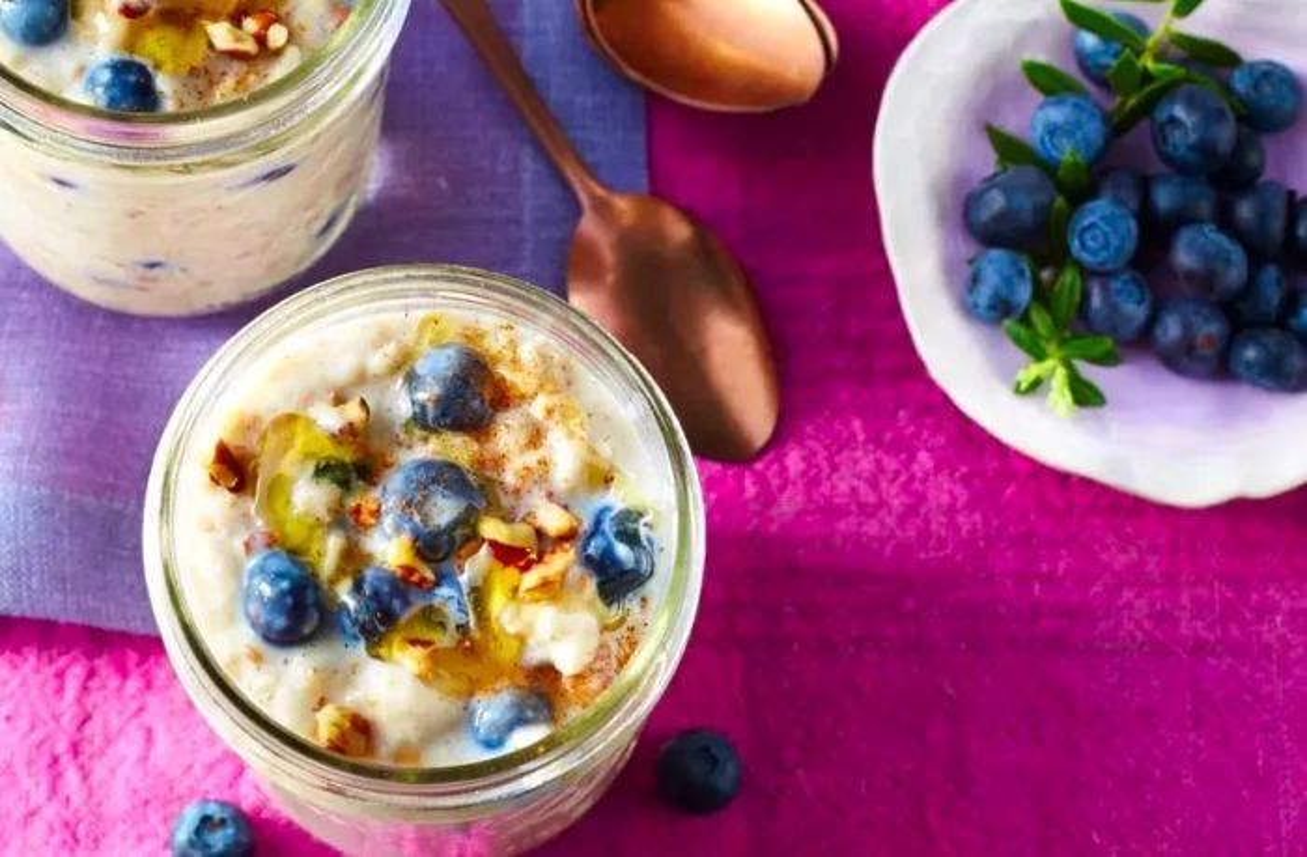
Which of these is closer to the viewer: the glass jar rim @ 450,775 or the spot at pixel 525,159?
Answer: The glass jar rim @ 450,775 is closer.
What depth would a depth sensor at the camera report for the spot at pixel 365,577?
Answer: The camera is 0.428 m from the spot at pixel 365,577.
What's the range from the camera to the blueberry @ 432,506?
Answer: Roughly 0.430 m from the viewpoint.
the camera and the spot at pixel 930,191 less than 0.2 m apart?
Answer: no
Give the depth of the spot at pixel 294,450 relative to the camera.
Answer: 0.437 m or so.
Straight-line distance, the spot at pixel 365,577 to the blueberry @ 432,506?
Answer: About 0.014 m.
